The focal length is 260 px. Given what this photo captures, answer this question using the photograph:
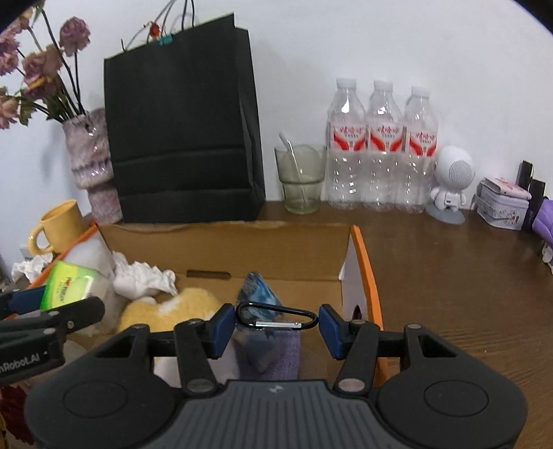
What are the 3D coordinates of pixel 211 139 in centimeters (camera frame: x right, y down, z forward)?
(-9.8, -15.6, 33.4)

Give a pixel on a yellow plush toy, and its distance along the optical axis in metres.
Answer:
(173, 307), 0.174 metres

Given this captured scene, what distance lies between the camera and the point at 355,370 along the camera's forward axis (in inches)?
2.45

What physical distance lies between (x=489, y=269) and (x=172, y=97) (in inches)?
20.58

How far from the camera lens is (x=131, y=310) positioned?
18.4cm

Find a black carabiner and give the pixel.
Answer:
(277, 316)

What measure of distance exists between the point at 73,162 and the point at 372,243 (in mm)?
558

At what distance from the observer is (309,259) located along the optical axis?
26.9 cm

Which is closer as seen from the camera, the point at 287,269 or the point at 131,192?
the point at 287,269

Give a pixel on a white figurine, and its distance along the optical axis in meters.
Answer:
(451, 180), 0.360 meters

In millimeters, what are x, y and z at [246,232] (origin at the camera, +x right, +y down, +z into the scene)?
(-34, -16, 261)

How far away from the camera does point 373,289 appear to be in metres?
0.165

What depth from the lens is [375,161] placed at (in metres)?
0.384

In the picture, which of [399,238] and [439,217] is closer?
[399,238]

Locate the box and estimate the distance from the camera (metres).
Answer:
(366, 263), 0.190 metres

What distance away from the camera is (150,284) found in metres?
0.254

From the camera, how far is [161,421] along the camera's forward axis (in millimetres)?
40

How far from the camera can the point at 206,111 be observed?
312 millimetres

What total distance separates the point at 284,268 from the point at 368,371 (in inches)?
8.66

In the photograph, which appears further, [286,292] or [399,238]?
[399,238]

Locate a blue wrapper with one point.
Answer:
(259, 294)

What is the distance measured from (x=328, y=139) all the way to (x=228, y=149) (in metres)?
0.168

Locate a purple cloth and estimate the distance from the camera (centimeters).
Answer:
(273, 356), 18.3 centimeters
